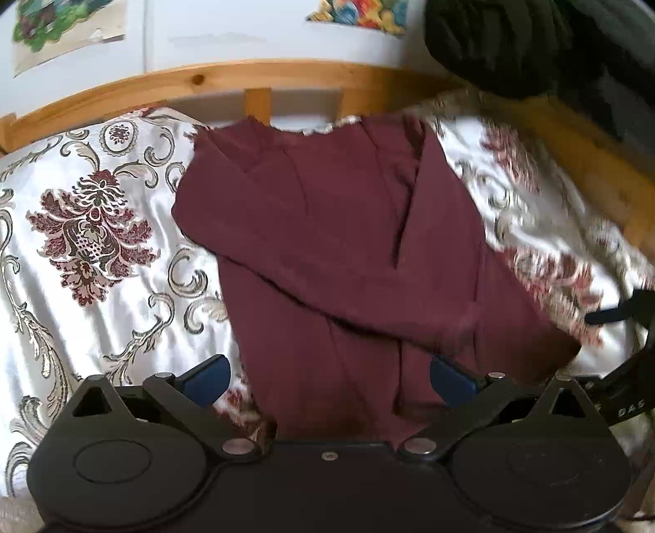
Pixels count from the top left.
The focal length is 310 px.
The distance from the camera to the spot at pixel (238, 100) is 49 centimetres.
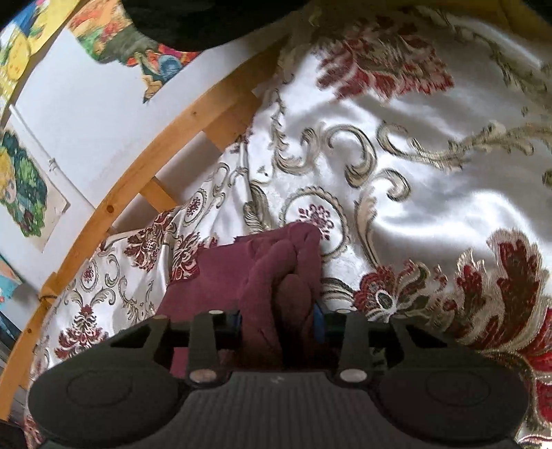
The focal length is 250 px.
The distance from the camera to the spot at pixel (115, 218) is 51 centimetres.
